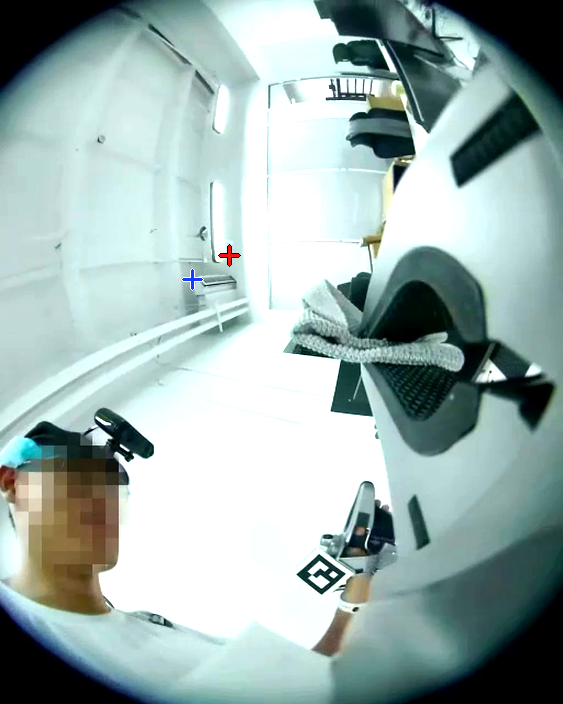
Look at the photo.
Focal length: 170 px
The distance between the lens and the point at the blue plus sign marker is 2.61 m.
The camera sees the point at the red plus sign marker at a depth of 2.81 m.
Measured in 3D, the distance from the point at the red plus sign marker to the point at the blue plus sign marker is 0.81 m.
